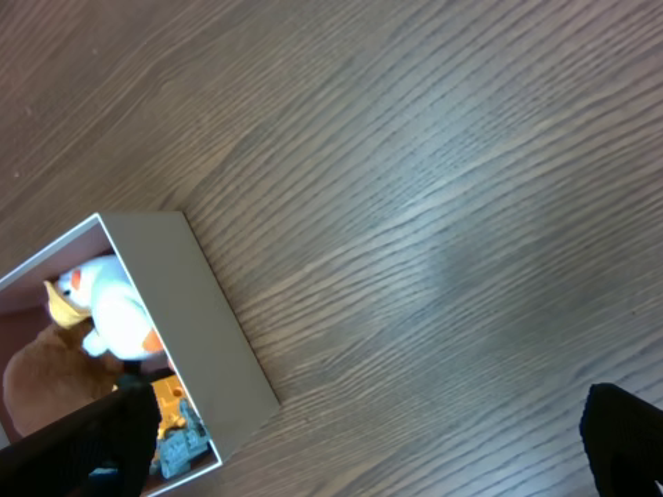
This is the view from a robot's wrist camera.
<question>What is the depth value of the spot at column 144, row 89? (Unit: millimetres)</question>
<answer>408</answer>
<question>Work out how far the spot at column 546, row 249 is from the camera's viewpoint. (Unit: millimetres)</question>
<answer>310</answer>
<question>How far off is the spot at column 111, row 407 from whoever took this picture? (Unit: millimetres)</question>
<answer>84</answer>
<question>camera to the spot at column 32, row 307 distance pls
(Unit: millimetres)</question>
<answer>450</answer>
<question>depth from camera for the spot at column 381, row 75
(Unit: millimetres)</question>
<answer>339</answer>
